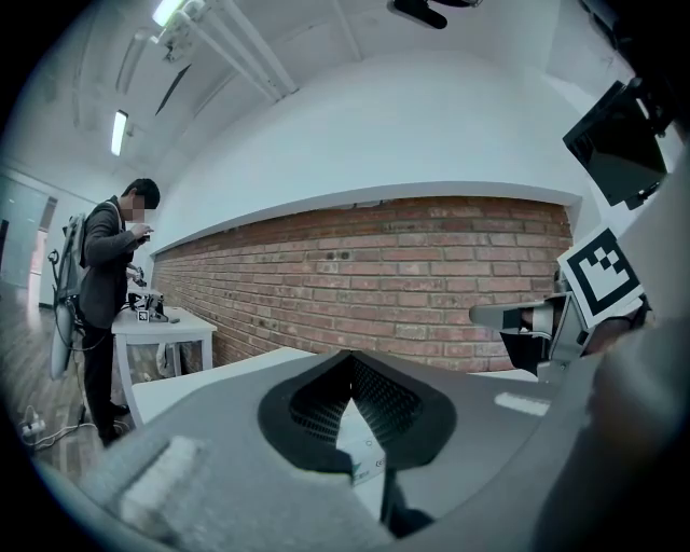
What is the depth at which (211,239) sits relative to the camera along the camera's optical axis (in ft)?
3.62

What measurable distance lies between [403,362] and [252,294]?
3.035ft

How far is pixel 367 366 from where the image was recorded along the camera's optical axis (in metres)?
0.09

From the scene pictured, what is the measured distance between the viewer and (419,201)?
60.2 cm

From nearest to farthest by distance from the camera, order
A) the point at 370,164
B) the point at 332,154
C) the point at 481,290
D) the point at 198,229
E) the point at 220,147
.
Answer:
the point at 481,290 → the point at 370,164 → the point at 332,154 → the point at 198,229 → the point at 220,147

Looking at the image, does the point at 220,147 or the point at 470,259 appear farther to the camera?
the point at 220,147

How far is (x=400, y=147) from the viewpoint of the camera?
20.45 inches

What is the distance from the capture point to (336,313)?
0.64 metres

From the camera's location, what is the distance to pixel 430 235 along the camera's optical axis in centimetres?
56.9

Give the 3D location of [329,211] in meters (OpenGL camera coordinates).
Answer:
(-0.085, 0.293, -0.736)

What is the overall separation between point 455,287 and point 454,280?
0.02 meters

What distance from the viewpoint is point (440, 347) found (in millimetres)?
493

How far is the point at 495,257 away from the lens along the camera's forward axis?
47.2cm

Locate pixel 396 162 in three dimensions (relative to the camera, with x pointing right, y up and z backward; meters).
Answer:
(0.179, 0.410, -0.516)

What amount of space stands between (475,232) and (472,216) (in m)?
0.07

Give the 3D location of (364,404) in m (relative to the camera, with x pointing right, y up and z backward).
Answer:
(0.011, -0.081, -0.084)

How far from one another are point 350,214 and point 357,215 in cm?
3.1

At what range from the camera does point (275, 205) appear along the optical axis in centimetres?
68.7

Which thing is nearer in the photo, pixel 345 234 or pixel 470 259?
pixel 470 259

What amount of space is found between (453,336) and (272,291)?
31.93 inches

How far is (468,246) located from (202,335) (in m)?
1.35

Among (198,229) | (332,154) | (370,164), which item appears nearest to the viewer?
(370,164)

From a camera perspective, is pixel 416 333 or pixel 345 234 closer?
pixel 416 333
